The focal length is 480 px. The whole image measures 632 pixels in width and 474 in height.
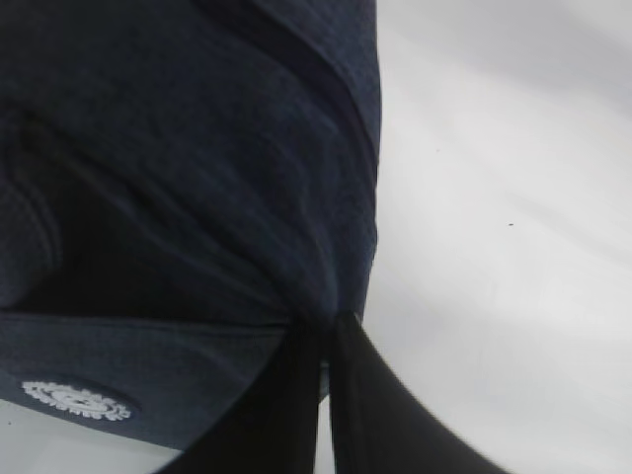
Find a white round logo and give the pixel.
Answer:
(75, 400)

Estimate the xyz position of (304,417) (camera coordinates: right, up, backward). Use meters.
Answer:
(-0.002, -0.030, -0.077)

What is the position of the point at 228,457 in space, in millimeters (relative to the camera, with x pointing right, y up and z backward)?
(-12, -31, -64)

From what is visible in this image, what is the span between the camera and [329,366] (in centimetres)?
10.7

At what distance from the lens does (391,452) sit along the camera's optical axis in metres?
0.065

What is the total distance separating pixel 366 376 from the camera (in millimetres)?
87

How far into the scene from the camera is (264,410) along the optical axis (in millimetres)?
77

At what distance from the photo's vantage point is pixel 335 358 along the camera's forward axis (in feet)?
0.322

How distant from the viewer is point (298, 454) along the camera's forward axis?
0.215ft

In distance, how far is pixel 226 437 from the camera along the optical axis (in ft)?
0.227

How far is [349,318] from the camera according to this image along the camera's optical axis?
114 mm
